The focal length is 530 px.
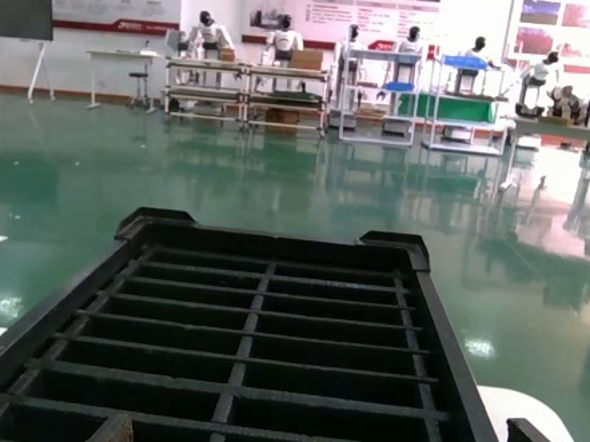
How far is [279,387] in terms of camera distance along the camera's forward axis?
391mm

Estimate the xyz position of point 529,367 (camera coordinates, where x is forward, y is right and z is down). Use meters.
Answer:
(2.062, 0.915, 0.573)

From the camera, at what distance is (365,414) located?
0.346 meters

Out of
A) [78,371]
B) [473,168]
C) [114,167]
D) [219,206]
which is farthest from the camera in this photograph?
[473,168]

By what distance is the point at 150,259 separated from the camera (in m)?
0.565

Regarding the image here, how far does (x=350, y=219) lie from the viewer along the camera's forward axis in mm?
3554

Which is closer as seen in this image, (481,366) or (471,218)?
(481,366)

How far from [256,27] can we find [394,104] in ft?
6.691

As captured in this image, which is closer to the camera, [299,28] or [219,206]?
[219,206]

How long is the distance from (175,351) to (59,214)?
299.2 cm

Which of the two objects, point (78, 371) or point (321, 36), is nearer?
point (78, 371)

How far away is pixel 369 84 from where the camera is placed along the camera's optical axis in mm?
6403

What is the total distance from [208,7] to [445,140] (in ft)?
11.419

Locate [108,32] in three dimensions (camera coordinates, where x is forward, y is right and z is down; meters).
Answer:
(6.659, -2.416, -2.445)

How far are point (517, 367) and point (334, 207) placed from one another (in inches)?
76.53

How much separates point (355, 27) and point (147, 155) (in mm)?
3456

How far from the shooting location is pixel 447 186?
4742 mm

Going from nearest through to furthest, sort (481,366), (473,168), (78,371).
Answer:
(78,371) < (481,366) < (473,168)

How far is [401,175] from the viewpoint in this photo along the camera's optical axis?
16.073 feet

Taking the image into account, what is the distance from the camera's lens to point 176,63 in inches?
250.87

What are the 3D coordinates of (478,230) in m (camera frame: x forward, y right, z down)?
(3.627, 1.266, 0.063)

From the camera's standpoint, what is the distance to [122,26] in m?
6.637

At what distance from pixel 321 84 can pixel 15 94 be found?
4.053 meters
